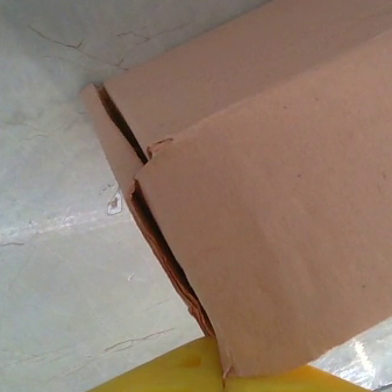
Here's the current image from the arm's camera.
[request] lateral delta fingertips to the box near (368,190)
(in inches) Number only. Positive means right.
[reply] 1.1
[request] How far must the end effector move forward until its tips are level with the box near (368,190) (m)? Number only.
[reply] 0.012
